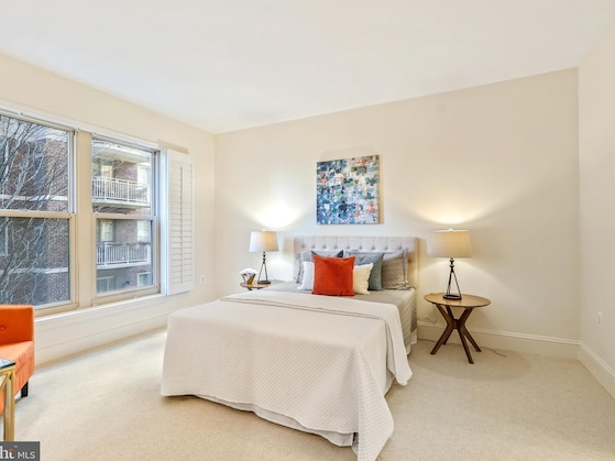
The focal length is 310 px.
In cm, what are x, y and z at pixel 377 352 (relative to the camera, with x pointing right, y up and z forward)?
(45, -78, 198)

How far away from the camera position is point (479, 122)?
313 centimetres

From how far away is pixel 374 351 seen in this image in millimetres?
1924

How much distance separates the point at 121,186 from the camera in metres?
3.72

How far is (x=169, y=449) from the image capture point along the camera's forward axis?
173 centimetres

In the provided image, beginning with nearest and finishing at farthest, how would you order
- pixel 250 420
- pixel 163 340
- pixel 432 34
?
pixel 250 420 < pixel 432 34 < pixel 163 340

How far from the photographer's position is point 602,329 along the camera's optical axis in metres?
2.36

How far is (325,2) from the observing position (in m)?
2.06

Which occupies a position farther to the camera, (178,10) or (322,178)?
(322,178)

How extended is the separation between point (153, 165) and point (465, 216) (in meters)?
3.80

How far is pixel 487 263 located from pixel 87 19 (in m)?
3.91

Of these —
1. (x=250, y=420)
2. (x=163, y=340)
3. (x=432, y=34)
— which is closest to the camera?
(x=250, y=420)

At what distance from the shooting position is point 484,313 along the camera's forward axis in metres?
3.12

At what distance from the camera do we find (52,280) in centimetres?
309

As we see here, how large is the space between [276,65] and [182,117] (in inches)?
73.4

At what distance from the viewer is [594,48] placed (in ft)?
8.02

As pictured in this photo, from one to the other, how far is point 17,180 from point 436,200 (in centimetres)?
401

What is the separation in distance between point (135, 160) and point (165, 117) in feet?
2.20

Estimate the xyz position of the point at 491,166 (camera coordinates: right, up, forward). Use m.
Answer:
(1.84, 0.64, 3.09)

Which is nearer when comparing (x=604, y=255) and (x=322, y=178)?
(x=604, y=255)

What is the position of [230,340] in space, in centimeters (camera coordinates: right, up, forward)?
(-51, -74, 211)

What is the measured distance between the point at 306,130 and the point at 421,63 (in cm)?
169
